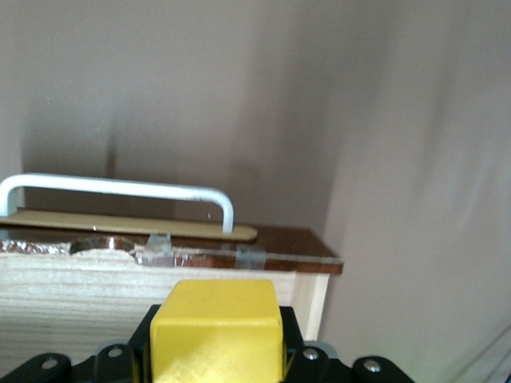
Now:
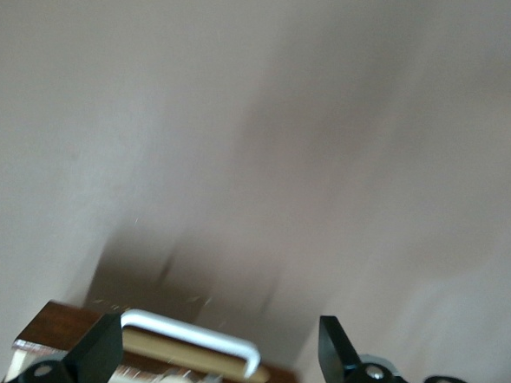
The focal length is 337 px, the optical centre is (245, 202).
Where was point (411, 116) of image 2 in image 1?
out of view
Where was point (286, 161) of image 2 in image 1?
out of view
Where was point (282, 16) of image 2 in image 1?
out of view
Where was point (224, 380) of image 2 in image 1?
[182, 241]
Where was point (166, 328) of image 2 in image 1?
[72, 183]
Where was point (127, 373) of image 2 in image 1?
[11, 249]
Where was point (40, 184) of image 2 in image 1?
out of view
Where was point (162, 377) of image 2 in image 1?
[71, 248]
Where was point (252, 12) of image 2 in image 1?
out of view
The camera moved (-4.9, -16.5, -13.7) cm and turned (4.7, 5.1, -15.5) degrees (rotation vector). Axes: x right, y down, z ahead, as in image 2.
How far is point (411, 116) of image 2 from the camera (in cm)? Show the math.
Match in image 1: out of view, so can't triangulate
Depth by eye ≈ 49.6 cm
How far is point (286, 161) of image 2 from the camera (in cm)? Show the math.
Match in image 1: out of view, so can't triangulate
Depth by eye ≈ 48.7 cm
